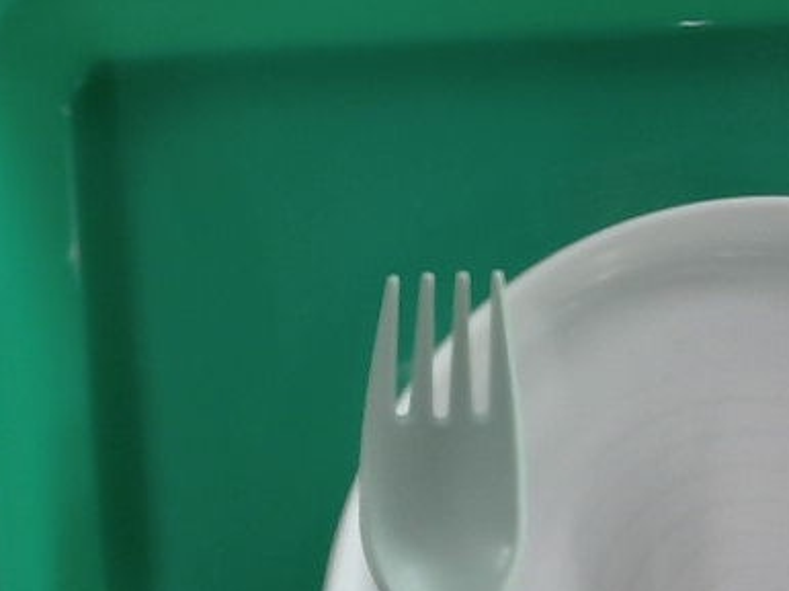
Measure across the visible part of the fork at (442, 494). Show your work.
Physical span ~ 2.5 cm
Edges: (360, 500), (520, 490)
Span in pixels = sqrt((520 - 360)**2 + (500 - 490)**2) = 160 px
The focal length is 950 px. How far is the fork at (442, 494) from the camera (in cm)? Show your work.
Depth = focal length * physical span / span in pixels = 950 * 2.5 / 160 = 14.8 cm
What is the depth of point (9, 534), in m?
0.186
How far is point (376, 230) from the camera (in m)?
0.211
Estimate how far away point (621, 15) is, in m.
0.210
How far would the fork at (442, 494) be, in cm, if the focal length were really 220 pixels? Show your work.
Depth = focal length * physical span / span in pixels = 220 * 2.5 / 160 = 3.4 cm
